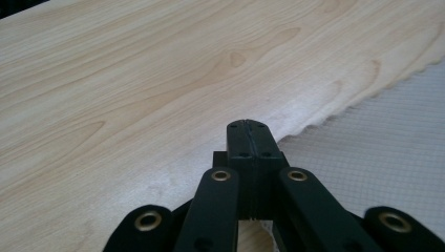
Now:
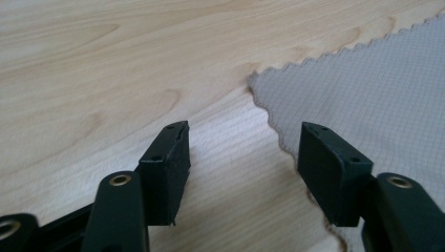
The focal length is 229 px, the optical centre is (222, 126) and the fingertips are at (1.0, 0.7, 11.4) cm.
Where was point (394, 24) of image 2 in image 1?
[379, 69]
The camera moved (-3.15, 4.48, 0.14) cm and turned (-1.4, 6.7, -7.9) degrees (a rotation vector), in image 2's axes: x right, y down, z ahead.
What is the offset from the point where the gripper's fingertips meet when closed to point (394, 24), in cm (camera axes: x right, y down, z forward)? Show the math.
In image 1: (379, 69)
Lens distortion: small
Without the rotation = (379, 69) rotated by (1.4, -6.7, 7.9) degrees = (349, 86)
Shift in y = 86 − 24 = 62 px
Pixels from centre = 86 − 126 = -40 px
Depth = (focal length × move down − pixels from centre × move ahead) ÷ shift = (229 × 4.48 − (-40) × 0.14) ÷ 62 = (1025.92 − (-5.6)) ÷ 62 = 1031.52 ÷ 62 = 16.6 cm
Right of the camera = (x − centre x) × depth ÷ focal length = (394 − 222) × 16.6 ÷ 229 = 12.5 cm
Down from the camera = (y − centre y) × depth ÷ focal length = (24 − 126) × 16.6 ÷ 229 = -7.4 cm
From the fingertips = (right, down, depth) − fingertips = (12.5, -7.4, 16.6) − (1.0, 0.7, 11.4) = (11.5, -8.1, 5.2) cm
Would the fingertips close on that exact spot? no
